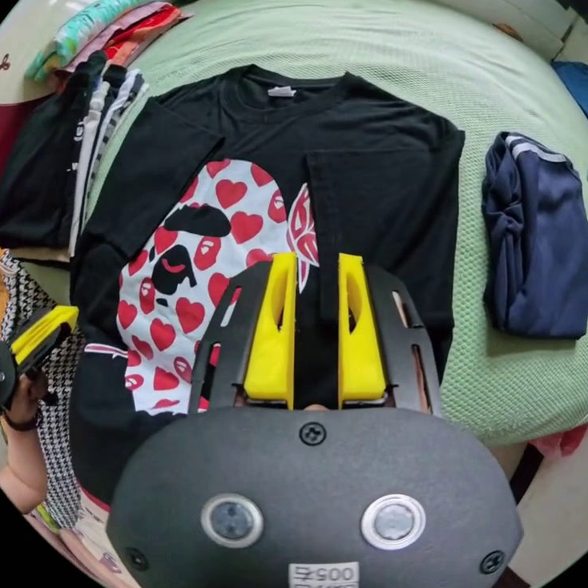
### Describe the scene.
A black shirt with a white and red heart-patterned print is spread out, with other folded clothes on either side of it. A dark gripper with yellow jaws is in the foreground, and a similar one is held by a hand at the left edge. The clothes rest on a pale green textured cover.

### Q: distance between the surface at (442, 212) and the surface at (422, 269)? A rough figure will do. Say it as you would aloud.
Three inches.

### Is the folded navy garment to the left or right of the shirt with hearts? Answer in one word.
Right

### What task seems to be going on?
Someone seems to be folding clothes using hand-held grippers.

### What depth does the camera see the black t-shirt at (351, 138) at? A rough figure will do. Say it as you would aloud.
Ten inches.

